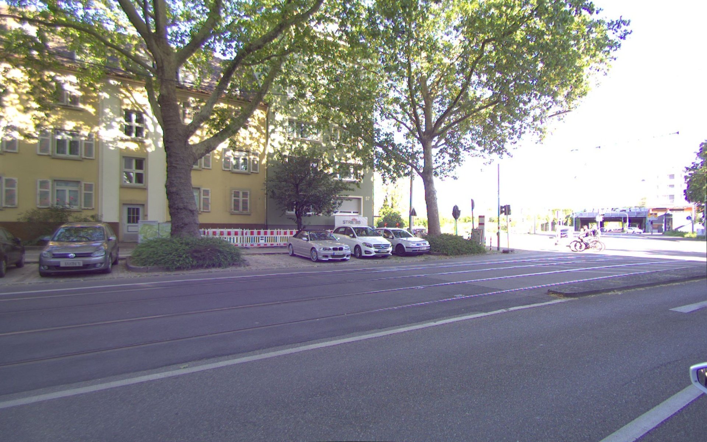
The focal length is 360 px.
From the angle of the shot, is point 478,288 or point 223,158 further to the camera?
point 223,158

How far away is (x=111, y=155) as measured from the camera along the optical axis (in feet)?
73.9

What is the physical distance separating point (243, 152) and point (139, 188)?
7438mm

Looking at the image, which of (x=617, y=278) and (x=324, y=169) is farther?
(x=324, y=169)

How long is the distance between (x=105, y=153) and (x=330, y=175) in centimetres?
1566

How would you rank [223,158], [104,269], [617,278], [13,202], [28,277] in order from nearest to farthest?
1. [617,278]
2. [28,277]
3. [104,269]
4. [13,202]
5. [223,158]

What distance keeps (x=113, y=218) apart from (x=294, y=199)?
442 inches

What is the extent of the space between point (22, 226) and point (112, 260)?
29.3ft

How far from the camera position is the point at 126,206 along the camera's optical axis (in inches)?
909

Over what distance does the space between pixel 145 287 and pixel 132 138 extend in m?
19.0

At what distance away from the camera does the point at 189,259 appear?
12.8 m

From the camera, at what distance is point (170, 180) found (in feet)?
45.7

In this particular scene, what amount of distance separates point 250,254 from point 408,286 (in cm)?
1075

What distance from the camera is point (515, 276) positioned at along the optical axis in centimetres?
991

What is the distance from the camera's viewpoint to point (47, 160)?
2099 centimetres

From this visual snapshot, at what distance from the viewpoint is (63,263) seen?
10.7 meters

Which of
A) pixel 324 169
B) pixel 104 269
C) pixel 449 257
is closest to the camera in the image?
pixel 104 269

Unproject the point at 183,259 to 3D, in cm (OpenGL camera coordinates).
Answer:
(-606, -120, -1274)

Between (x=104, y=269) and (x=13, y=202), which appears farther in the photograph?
(x=13, y=202)

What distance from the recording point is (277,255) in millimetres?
17030

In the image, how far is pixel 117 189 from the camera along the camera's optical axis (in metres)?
22.7

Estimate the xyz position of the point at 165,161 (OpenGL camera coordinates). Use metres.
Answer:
(-7.34, 2.29, -13.98)

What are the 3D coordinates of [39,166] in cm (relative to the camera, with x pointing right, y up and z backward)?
(-1818, 314, -2082)
